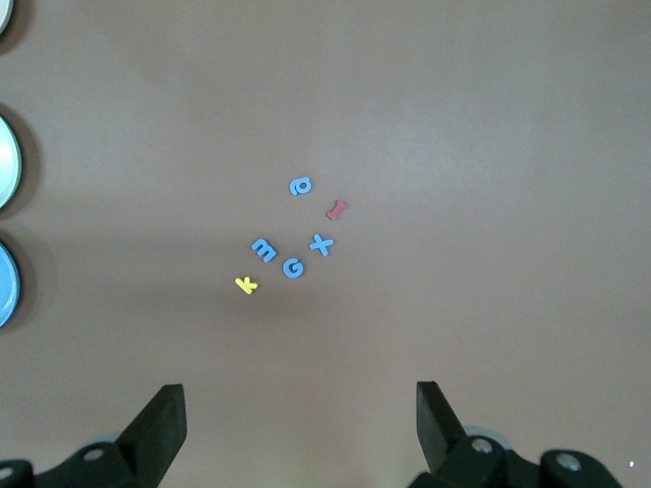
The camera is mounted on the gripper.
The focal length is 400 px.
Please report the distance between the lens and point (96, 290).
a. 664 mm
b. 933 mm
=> a
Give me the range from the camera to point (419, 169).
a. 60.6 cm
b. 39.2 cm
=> a
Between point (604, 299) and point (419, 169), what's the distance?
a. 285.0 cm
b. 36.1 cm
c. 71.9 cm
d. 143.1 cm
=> b
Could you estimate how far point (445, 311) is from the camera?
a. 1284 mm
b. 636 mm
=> b
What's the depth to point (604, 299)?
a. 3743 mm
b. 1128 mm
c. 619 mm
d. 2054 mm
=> c
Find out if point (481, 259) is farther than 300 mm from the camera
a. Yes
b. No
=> a
